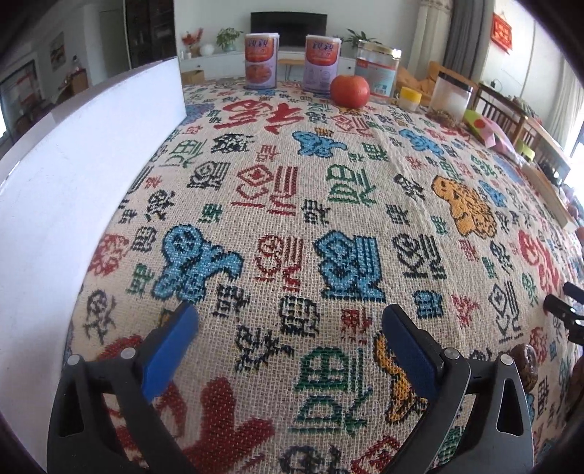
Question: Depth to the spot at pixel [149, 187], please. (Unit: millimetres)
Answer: Roughly 177 millimetres

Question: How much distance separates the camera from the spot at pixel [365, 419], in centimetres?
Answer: Roughly 8.3 centimetres

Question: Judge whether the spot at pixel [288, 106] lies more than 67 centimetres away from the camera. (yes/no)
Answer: No

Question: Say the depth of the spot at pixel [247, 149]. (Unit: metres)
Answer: Roughly 0.216 metres

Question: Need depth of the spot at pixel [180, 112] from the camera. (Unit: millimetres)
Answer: Roughly 255 millimetres

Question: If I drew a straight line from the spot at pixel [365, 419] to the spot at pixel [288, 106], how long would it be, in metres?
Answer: Roughly 0.369 metres

